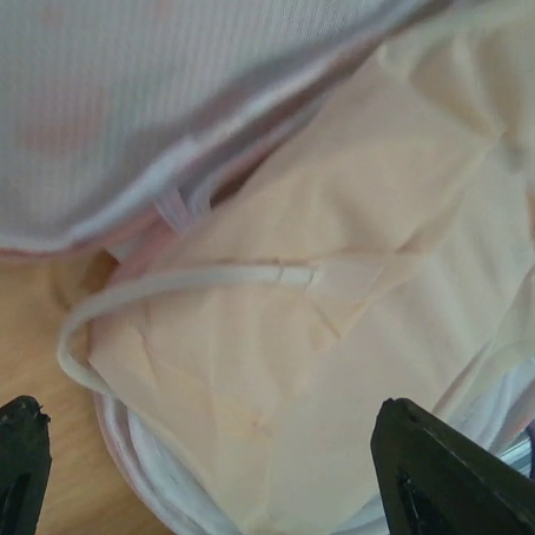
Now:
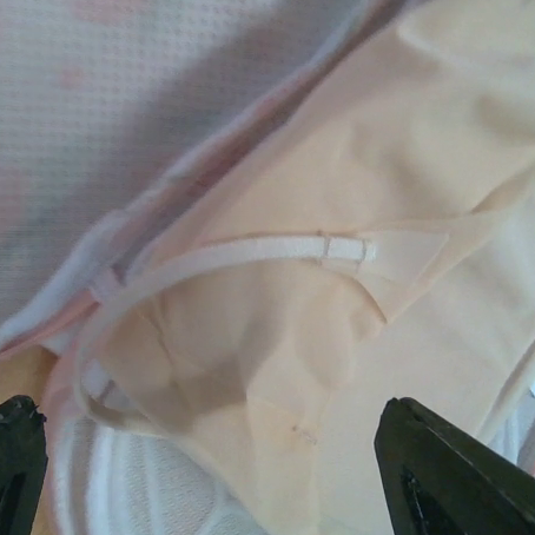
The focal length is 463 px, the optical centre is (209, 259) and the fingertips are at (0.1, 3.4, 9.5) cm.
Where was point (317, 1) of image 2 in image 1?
out of view
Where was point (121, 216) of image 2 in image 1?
[193, 144]
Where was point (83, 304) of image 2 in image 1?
[148, 219]
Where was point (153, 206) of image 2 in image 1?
[224, 140]
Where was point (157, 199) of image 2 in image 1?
[229, 133]
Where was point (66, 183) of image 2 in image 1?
[145, 106]
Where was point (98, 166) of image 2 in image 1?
[176, 95]
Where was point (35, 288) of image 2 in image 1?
[106, 199]
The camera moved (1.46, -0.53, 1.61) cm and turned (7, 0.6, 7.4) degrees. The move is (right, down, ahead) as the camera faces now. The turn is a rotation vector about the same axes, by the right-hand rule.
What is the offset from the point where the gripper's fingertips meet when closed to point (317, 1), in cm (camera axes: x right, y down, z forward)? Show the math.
In image 1: out of view, so can't triangulate
Depth by eye ≈ 13.8 cm
Right of the camera = (x − centre x) × depth ÷ focal length = (317 − 209) × 13.8 ÷ 463 = 3.2 cm
Down from the camera = (y − centre y) × depth ÷ focal length = (1 − 259) × 13.8 ÷ 463 = -7.7 cm
From the fingertips = (right, down, depth) − fingertips = (3.2, -7.7, 13.8) − (0.1, 3.4, 9.5) = (3.1, -11.1, 4.3) cm
Would the fingertips close on that exact spot? no
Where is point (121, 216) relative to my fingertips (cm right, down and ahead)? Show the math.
In image 1: (193, 144)
Lens distortion: small
Without the rotation = (193, 144) rotated by (-7, -0.6, -7.4) degrees = (178, 206)
Parallax in x = 178 − 121 = 57 px
Pixels from centre = 178 − 209 = -31 px
Depth = (focal length × move right − pixels from centre × move ahead) ÷ parallax = (463 × 1.46 − (-31) × 1.61) ÷ 57 = (675.98 − (-49.91)) ÷ 57 = 725.89 ÷ 57 = 12.7 cm
Right of the camera = (x − centre x) × depth ÷ focal length = (121 − 209) × 12.7 ÷ 463 = -2.4 cm
Down from the camera = (y − centre y) × depth ÷ focal length = (216 − 259) × 12.7 ÷ 463 = -1.2 cm
From the fingertips = (right, down, depth) − fingertips = (-2.4, -1.2, 12.7) − (0.1, 3.4, 9.5) = (-2.5, -4.6, 3.2) cm
Would the fingertips close on that exact spot? no
